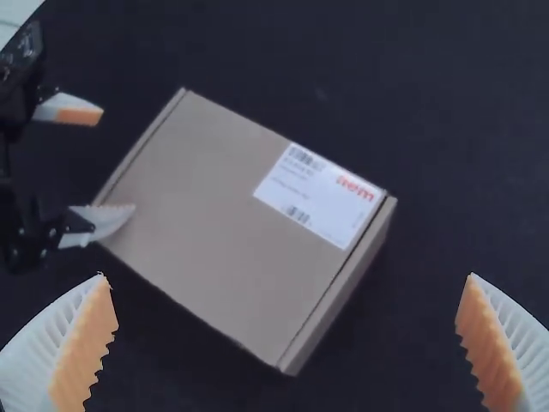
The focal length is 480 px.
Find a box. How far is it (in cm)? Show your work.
Pixel: (258, 233)
Edges: (183, 305), (292, 143)
Size in the image = √((292 - 183)² + (305 - 143)²) = 195 px
Physical size ≈ 12.4 cm
Distance from the camera = focal length · physical size / size in the image = 480 · 12.4 / 195 = 30.5 cm
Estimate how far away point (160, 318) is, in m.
0.370
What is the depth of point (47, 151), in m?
0.453
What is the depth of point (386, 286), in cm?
36.0
